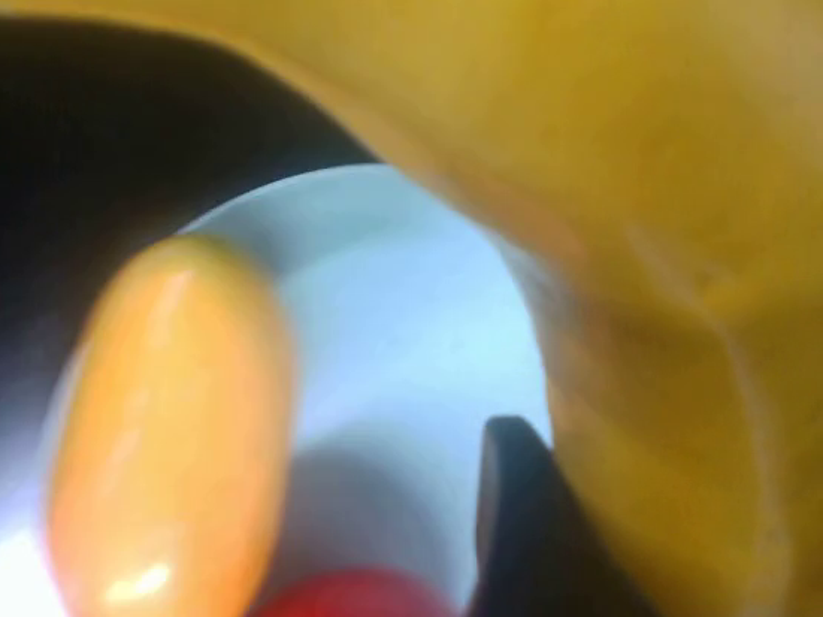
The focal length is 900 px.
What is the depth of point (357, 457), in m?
0.28
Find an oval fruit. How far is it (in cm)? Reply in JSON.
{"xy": [165, 441], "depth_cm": 20.9}
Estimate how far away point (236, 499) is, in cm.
21.6
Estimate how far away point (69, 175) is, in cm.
24.0
